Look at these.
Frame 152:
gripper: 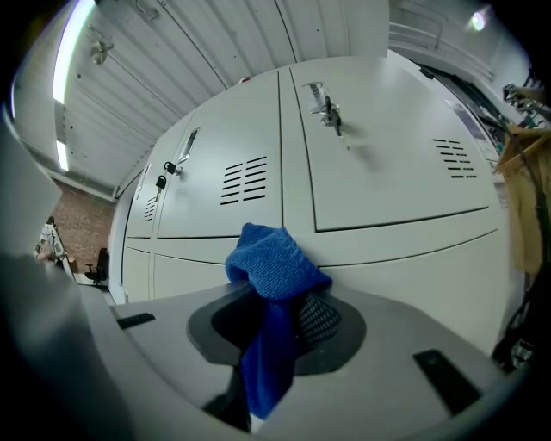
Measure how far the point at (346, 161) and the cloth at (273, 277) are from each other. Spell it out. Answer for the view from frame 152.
One hundred thirty-two millimetres

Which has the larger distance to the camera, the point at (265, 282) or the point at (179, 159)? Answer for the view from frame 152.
The point at (179, 159)

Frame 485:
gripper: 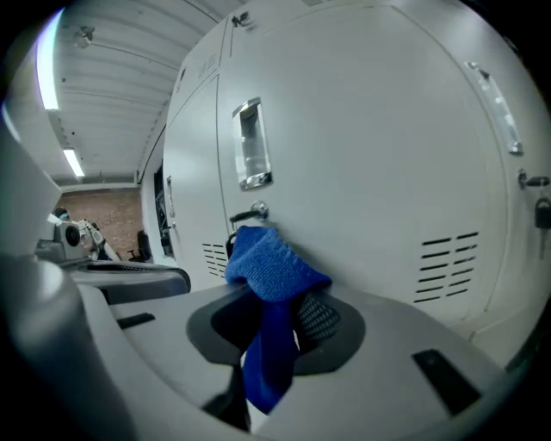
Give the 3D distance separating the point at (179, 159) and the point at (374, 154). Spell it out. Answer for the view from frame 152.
Three hundred seventy-three millimetres

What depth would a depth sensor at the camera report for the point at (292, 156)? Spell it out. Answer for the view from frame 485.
One hundred seventeen millimetres

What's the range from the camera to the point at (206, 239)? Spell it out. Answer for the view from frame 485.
Two hundred eight millimetres

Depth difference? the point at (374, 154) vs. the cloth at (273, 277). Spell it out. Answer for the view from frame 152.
Thirty-eight millimetres

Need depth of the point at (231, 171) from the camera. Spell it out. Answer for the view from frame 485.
One hundred fifty-eight millimetres

